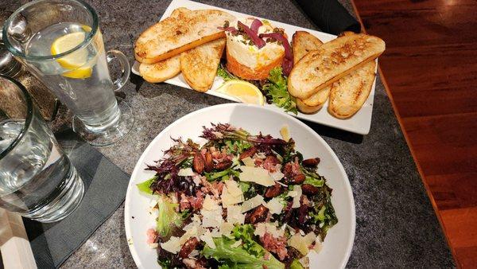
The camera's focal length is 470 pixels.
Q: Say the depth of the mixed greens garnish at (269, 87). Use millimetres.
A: around 586 mm
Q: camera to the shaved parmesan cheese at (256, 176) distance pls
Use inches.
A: around 18.5 in
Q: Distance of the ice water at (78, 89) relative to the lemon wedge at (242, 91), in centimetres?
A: around 19.8 cm
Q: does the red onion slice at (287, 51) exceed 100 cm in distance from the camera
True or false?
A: false
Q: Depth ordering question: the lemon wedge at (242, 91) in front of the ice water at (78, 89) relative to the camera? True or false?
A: false
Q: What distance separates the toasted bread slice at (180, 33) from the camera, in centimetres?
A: around 60.2 cm
